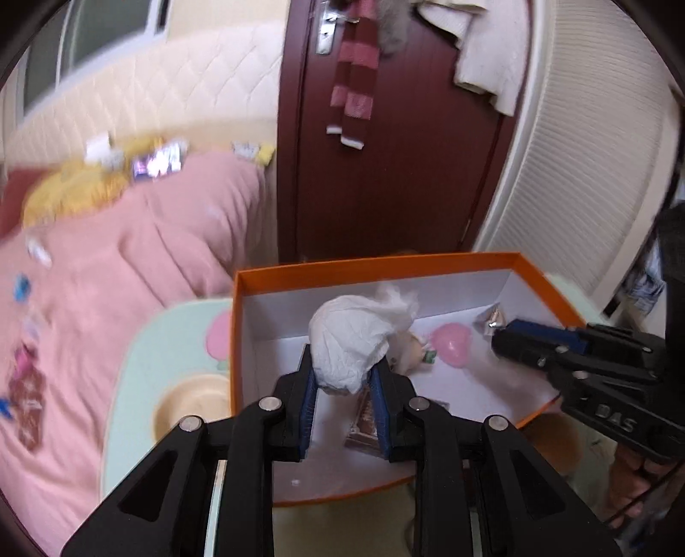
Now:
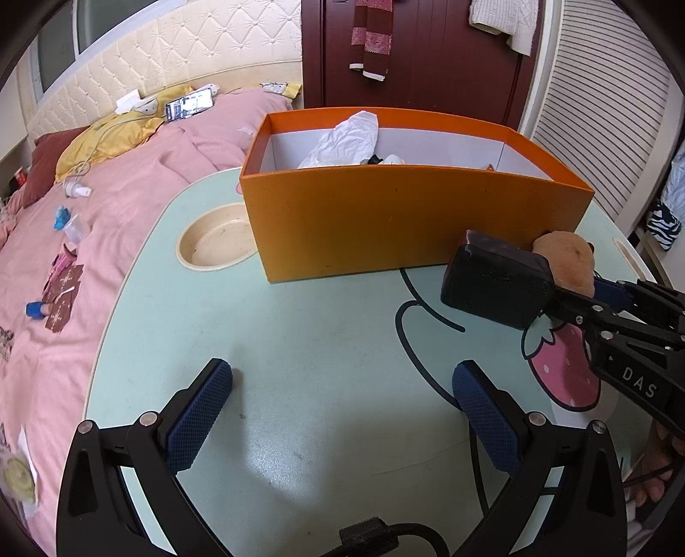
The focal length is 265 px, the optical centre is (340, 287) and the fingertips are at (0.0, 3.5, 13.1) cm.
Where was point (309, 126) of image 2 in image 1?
[291, 286]
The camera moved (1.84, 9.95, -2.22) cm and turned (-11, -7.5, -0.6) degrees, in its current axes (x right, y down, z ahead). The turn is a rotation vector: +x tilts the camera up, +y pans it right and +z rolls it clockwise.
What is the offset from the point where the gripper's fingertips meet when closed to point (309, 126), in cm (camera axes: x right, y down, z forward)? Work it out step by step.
In image 1: (291, 286)
Lens distortion: too large to triangulate
Estimated depth ~ 18.7 cm
Right of the camera ~ -2.5 cm
Down from the camera ~ -13.2 cm
Offset = (right, down, depth) - fingertips = (-2.5, -13.2, 18.7) - (0.0, 3.5, 13.1) = (-2.5, -16.7, 5.6) cm
Between the fingers? no
